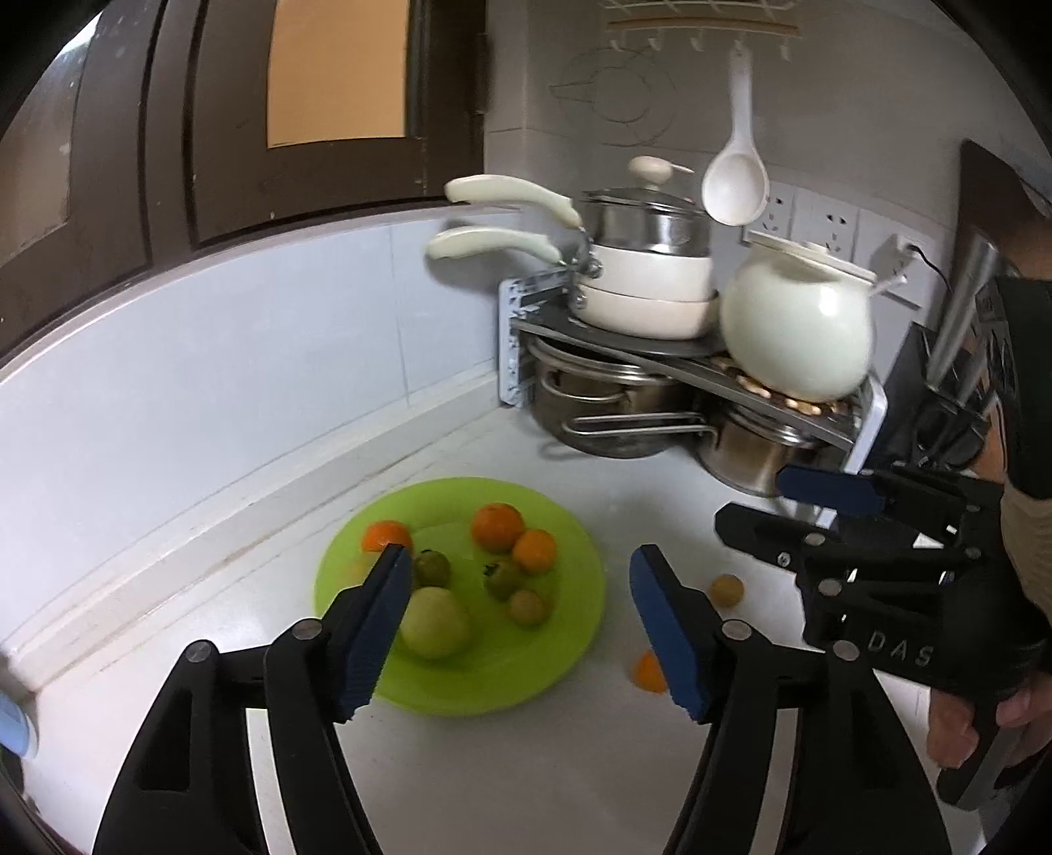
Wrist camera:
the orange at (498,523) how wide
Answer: 3.9 centimetres.
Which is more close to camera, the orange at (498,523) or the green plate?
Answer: The green plate.
